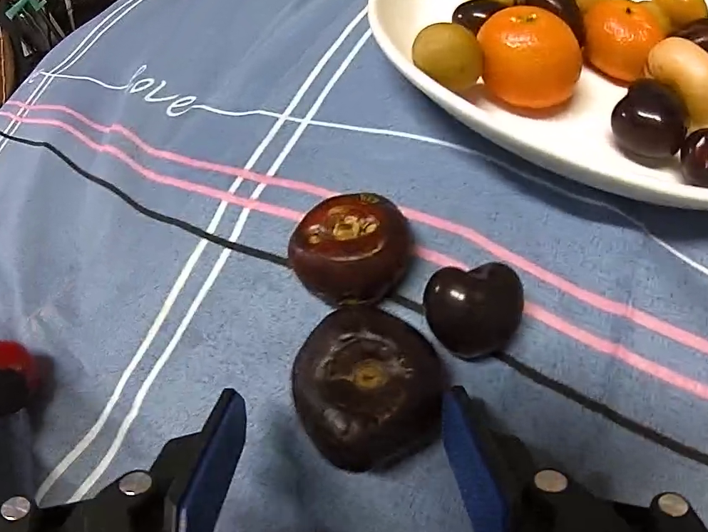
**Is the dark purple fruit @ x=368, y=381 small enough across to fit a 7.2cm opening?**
yes

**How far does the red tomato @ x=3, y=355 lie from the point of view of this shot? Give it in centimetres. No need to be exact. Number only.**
14

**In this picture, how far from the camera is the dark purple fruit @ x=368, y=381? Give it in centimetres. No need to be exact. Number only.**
12

